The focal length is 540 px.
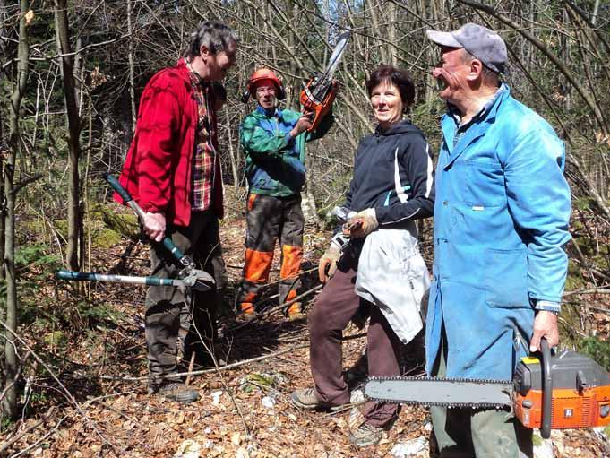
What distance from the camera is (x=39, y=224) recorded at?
4.60m

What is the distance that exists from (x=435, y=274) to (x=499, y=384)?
576mm

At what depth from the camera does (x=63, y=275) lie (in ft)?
10.7

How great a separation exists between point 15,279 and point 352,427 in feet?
7.14

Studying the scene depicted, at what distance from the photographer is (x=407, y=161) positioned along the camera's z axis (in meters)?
3.09

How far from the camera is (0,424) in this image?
3.01 metres

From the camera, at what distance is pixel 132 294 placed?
5024mm

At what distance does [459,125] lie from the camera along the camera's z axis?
2.39m

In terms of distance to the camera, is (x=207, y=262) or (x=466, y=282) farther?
(x=207, y=262)

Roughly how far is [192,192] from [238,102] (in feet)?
26.2

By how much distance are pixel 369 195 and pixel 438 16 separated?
3.77m

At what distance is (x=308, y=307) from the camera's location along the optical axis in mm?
5281

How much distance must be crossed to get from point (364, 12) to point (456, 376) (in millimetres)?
4608

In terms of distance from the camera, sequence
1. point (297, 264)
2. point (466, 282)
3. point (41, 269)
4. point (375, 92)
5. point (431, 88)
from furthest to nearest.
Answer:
point (431, 88) → point (297, 264) → point (41, 269) → point (375, 92) → point (466, 282)

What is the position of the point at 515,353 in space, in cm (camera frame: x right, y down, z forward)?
(87, 52, 221)

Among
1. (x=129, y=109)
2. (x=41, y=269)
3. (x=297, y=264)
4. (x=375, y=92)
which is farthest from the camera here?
(x=129, y=109)

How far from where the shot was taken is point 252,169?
5091 mm

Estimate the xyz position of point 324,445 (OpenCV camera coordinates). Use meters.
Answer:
(0.12, 1.29, 3.21)

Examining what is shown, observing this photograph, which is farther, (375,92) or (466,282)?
(375,92)

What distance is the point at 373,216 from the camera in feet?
10.1

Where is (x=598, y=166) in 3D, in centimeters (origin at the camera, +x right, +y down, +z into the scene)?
(292, -62, 527)

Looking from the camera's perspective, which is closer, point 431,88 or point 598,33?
point 598,33

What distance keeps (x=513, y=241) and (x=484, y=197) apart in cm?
21
